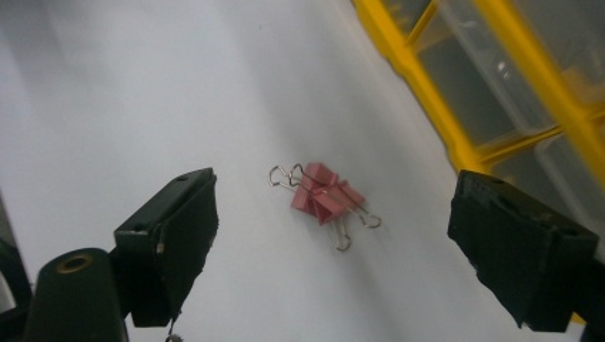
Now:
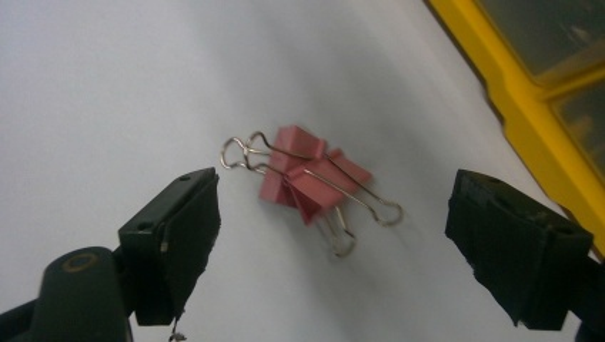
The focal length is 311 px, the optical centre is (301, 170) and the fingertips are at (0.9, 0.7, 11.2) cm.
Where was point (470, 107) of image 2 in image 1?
[435, 162]
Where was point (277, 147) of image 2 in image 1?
[307, 174]
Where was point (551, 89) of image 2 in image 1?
[486, 155]
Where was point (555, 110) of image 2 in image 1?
[488, 170]
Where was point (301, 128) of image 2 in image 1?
[323, 165]
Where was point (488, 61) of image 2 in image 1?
[447, 135]
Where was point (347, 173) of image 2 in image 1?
[349, 196]
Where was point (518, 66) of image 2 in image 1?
[465, 139]
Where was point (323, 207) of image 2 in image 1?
[333, 213]
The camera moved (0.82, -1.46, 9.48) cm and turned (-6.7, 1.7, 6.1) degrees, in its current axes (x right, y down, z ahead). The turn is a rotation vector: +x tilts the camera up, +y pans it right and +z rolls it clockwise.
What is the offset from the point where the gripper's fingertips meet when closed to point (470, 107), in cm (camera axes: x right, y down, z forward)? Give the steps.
Same point in image 1: (435, 162)
Lens distortion: small
Without the rotation = (435, 162) rotated by (6.7, -1.7, -6.1) degrees = (422, 112)
Disparity in x = 422 − 470 = -48 px
Pixels from centre = 422 − 301 = 121 px
Depth = (focal length × move right − pixels from centre × move ahead) ÷ disparity = (311 × 0.82 − 121 × 9.48) ÷ (-48) = (255.02 − 1147.08) ÷ (-48) = -892.06 ÷ (-48) = 18.6 cm
Right of the camera = (x − centre x) × depth ÷ focal length = (470 − 301) × 18.6 ÷ 311 = 10.1 cm
Down from the camera = (y − centre y) × depth ÷ focal length = (107 − 170) × 18.6 ÷ 311 = -3.8 cm
From the fingertips = (right, down, depth) − fingertips = (10.1, -3.8, 18.6) − (0.9, 0.7, 11.2) = (9.2, -4.5, 7.4) cm
Would closing now pinch that exact spot? no
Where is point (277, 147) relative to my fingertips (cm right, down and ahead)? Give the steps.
Same point in image 1: (307, 174)
Lens distortion: small
Without the rotation = (307, 174) rotated by (6.7, -1.7, -6.1) degrees = (296, 137)
Disparity in x = 296 − 277 = 19 px
Pixels from centre = 296 − 301 = -5 px
Depth = (focal length × move right − pixels from centre × move ahead) ÷ disparity = (311 × 0.82 − (-5) × 9.48) ÷ 19 = (255.02 − (-47.4)) ÷ 19 = 302.42 ÷ 19 = 15.9 cm
Right of the camera = (x − centre x) × depth ÷ focal length = (277 − 301) × 15.9 ÷ 311 = -1.2 cm
Down from the camera = (y − centre y) × depth ÷ focal length = (147 − 170) × 15.9 ÷ 311 = -1.2 cm
From the fingertips = (right, down, depth) − fingertips = (-1.2, -1.2, 15.9) − (0.9, 0.7, 11.2) = (-2.1, -1.9, 4.7) cm
Would closing now pinch that exact spot? no
